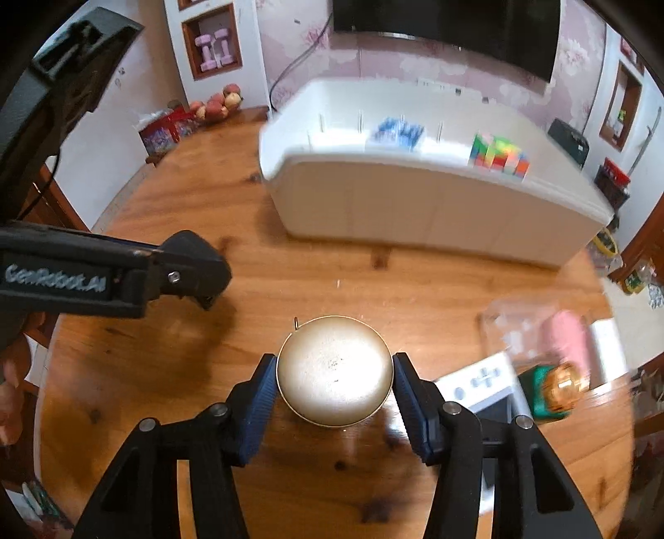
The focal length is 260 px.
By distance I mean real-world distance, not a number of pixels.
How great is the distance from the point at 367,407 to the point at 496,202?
0.149 m

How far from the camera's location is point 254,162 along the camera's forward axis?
0.926 feet

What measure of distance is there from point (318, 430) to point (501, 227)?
186 mm

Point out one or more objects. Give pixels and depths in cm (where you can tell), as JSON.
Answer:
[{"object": "round pearl-coloured compact", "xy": [335, 371], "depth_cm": 10.0}, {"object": "white remote", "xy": [477, 383], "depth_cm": 11.8}, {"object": "fruit bowl", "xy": [218, 103], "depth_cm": 76.6}, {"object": "green-and-gold bottle", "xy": [556, 387]}, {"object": "tray", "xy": [415, 207], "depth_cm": 15.8}]

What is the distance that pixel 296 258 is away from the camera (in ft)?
0.640

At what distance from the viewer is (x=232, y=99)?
78.8cm

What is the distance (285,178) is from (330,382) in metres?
0.122

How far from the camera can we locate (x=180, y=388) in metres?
0.142

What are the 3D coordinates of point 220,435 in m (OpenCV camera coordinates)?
(-0.034, 0.042, 0.062)

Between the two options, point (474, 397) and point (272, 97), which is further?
point (272, 97)

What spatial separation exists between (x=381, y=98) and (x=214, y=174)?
240 mm

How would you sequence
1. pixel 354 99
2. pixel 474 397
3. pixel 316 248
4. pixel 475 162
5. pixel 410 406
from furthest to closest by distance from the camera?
pixel 354 99
pixel 475 162
pixel 316 248
pixel 474 397
pixel 410 406

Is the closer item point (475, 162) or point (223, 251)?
point (223, 251)

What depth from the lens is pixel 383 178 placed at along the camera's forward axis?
0.462ft

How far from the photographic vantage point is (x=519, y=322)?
0.159 m

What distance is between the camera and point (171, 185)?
274 millimetres

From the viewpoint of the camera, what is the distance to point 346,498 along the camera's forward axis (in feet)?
0.356

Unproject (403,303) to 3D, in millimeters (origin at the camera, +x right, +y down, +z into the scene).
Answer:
(46, 7, 172)
